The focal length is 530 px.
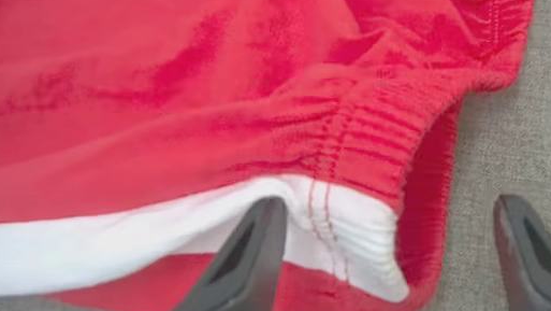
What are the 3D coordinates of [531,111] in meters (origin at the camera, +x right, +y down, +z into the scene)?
(0.080, -0.014, 0.154)

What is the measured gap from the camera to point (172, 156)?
16.4 centimetres

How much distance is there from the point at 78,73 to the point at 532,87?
0.164m

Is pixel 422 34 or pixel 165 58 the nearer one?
pixel 422 34

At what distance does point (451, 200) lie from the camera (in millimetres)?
152

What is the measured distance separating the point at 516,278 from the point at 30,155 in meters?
0.183

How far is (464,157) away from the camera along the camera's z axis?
0.156 m

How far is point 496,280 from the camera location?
138mm

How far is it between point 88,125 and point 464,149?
13.4 centimetres

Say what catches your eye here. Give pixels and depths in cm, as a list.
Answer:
- garment (235, 5): 19.7 cm

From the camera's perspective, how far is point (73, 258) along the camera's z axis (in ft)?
0.544

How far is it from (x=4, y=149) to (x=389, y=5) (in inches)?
5.89

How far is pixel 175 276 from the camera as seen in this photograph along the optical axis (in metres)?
0.163

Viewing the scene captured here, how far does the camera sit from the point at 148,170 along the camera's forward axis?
16.7 centimetres

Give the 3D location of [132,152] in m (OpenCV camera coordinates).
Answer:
(-0.042, -0.001, 0.174)

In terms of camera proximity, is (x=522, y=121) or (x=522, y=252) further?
(x=522, y=121)

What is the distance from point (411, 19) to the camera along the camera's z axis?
6.79 inches

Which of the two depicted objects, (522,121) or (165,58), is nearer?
(522,121)
